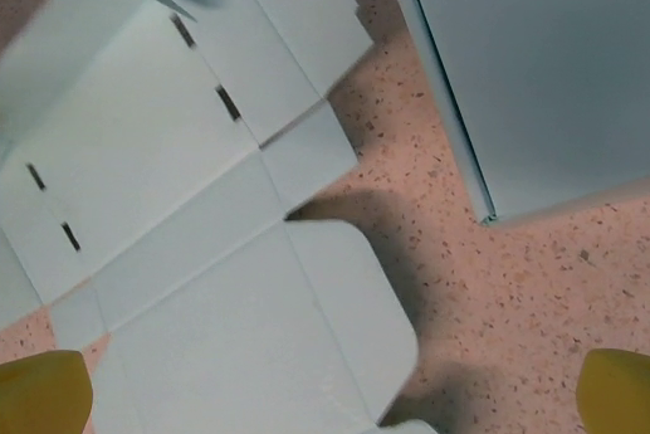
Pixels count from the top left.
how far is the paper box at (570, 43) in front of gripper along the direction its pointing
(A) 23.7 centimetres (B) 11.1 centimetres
B
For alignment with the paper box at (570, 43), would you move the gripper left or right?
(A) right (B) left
A
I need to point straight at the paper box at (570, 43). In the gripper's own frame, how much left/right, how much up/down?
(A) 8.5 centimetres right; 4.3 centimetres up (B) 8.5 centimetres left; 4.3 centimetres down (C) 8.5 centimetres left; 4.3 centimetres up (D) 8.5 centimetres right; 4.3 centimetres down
A
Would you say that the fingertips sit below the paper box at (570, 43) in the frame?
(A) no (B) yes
B
